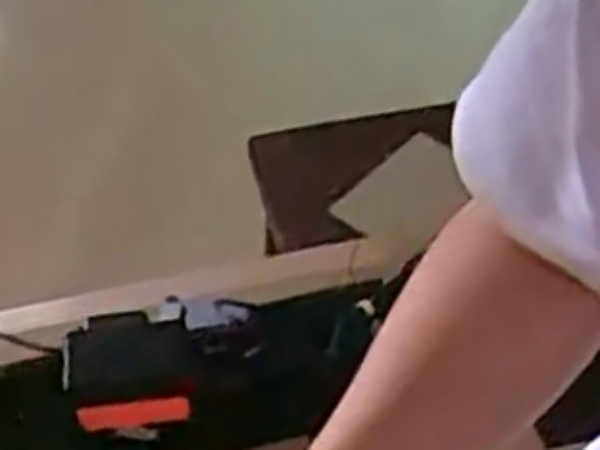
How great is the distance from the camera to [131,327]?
0.71m

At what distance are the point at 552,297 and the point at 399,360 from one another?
0.07 metres

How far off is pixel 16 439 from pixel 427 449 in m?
0.33

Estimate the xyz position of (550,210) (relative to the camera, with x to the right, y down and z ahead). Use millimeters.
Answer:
(95, -5, 460)

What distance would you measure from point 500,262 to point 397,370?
61 mm

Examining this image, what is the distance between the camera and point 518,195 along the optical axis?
47.0 cm

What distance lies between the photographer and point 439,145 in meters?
1.35

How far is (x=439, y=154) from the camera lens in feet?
4.44

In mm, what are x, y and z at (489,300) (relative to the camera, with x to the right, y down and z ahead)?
(77, 31, 490)

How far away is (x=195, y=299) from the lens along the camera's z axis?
0.77 metres

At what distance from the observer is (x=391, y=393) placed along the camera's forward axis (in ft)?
1.58

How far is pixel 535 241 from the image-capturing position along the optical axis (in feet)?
1.57

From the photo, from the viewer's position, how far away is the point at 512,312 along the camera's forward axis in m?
0.49

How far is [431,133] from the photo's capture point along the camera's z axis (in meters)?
1.36

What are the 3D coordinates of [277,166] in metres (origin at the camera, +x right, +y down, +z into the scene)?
(-0.026, -0.066, 1.336)
